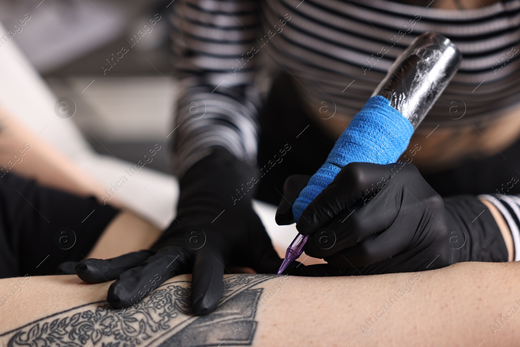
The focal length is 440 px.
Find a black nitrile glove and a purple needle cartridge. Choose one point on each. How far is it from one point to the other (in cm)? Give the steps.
Black nitrile glove: pixel (390, 223), depth: about 21.9 cm
Purple needle cartridge: pixel (293, 252), depth: about 23.6 cm
Offset in the image plane: about 5.0 cm
Depth offset = 23.6 - 21.9 = 1.7 cm
Total distance = sqrt(offset in the image plane^2 + depth offset^2) = sqrt(5.0^2 + 1.7^2) = 5.3 cm
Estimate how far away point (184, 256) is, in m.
0.263
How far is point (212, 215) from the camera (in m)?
0.297
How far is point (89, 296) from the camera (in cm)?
23.4
